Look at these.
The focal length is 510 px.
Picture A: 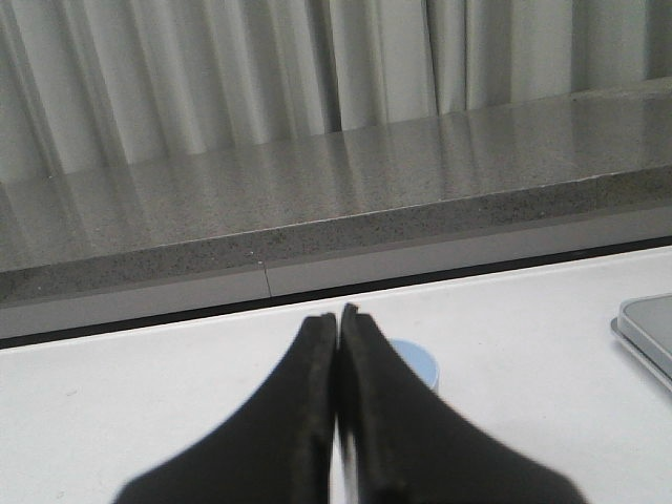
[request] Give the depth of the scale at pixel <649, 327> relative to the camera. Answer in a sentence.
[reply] Measured from the camera, the scale at pixel <649, 327> is 38.5 centimeters away.
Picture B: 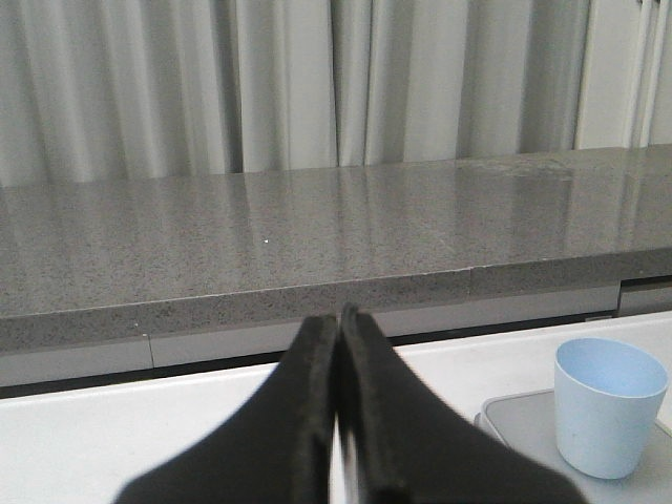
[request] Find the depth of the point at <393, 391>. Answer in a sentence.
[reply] Measured from the camera, the point at <393, 391> is 8.4 centimeters away.
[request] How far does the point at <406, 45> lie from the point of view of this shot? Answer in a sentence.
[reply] From the look of it, the point at <406, 45> is 117.3 centimeters from the camera.
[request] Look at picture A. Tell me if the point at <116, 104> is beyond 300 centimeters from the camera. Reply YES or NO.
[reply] NO.
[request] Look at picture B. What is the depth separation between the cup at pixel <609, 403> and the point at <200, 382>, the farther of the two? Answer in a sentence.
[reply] The point at <200, 382> is farther from the camera than the cup at pixel <609, 403> by 22.3 centimeters.
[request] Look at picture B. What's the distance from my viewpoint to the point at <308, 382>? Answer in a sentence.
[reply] The camera is separated from the point at <308, 382> by 8.8 centimeters.
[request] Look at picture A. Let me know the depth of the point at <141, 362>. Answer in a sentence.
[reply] Seen from the camera, the point at <141, 362> lies at a depth of 52.5 centimeters.
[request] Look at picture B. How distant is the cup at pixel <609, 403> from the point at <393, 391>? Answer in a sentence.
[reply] The point at <393, 391> and the cup at pixel <609, 403> are 32.4 centimeters apart.
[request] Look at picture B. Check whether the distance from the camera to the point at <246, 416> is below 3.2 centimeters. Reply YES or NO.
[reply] NO.
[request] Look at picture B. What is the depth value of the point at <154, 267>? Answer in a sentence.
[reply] The point at <154, 267> is at a depth of 63.2 centimeters.
